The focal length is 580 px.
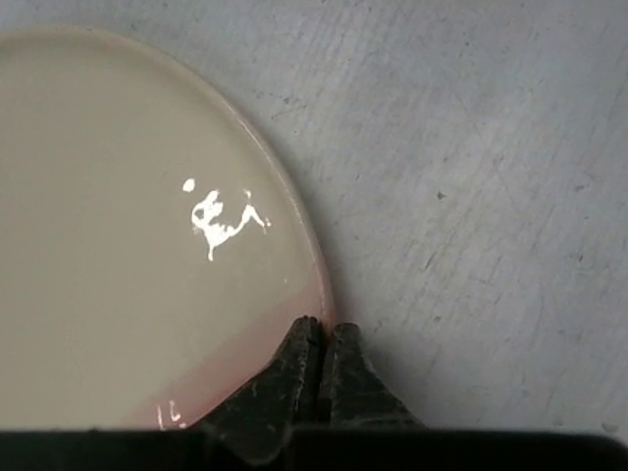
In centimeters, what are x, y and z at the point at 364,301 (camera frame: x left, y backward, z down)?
(-1.4, -15.8, 1.8)

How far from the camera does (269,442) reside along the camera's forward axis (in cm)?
7.3

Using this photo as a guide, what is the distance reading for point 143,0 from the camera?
0.638 ft

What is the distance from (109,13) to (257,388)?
153 mm

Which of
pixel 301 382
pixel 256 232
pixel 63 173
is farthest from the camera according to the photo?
pixel 63 173

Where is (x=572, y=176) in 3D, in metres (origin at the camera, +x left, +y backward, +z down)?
(-0.066, -0.143, -0.015)

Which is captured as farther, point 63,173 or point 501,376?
point 63,173

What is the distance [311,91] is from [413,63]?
30 millimetres

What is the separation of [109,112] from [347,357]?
121 mm

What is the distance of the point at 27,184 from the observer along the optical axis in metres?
0.195

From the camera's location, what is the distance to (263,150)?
17.0 cm

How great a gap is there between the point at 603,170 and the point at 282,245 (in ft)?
0.287

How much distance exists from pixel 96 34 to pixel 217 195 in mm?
69

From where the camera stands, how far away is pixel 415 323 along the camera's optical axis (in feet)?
0.500

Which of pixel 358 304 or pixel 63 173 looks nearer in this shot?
pixel 358 304

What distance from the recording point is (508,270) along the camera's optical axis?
0.479ft

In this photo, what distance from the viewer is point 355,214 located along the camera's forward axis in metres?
0.162

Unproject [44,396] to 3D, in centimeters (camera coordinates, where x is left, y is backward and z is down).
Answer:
(8.5, -18.5, 5.1)

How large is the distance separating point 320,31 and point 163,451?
156 millimetres

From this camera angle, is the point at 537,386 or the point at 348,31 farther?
the point at 348,31

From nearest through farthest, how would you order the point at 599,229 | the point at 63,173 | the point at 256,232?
the point at 599,229 → the point at 256,232 → the point at 63,173

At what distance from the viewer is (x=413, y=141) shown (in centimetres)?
15.9

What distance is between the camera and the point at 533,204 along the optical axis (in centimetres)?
14.6
